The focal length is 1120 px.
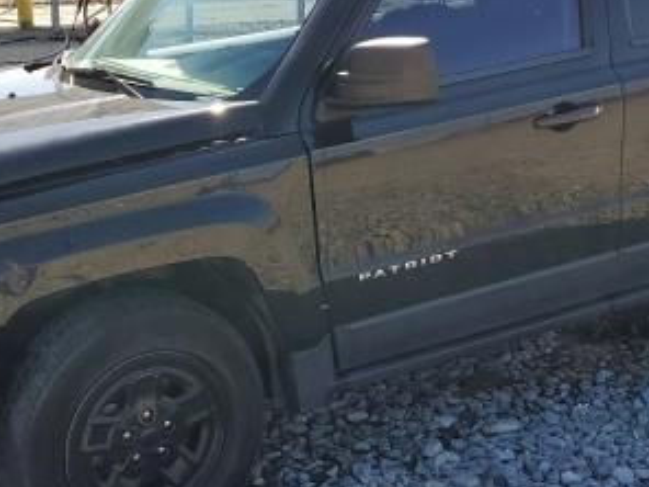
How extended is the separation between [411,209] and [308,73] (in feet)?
1.78

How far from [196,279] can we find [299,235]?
13.0 inches

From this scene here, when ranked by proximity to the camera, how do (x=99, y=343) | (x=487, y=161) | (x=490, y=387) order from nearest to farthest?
1. (x=99, y=343)
2. (x=487, y=161)
3. (x=490, y=387)

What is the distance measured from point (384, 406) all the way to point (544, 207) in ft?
3.29

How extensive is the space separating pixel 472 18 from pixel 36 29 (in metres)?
13.5

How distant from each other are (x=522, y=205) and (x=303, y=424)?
1144 mm

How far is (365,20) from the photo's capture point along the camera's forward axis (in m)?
3.43

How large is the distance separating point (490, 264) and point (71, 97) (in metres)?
1.47

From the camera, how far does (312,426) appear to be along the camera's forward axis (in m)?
4.10

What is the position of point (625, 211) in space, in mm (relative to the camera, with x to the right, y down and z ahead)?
(1070, -114, 4021)

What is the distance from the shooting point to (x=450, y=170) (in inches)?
140

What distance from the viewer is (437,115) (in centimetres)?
352

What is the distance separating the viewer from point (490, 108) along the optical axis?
3.62 metres

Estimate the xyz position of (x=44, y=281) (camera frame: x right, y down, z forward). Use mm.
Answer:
(-734, 101, 2911)

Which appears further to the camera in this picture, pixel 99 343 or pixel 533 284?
pixel 533 284

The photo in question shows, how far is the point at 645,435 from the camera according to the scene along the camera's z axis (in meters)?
4.01

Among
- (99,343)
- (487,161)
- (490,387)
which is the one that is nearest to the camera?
(99,343)

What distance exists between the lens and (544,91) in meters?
3.73

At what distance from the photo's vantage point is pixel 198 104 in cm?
329

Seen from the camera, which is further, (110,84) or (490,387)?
(490,387)

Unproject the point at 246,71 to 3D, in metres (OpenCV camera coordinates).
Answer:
(-0.24, -0.53, 3.42)

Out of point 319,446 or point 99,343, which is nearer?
point 99,343

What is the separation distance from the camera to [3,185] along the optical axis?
2.90 meters
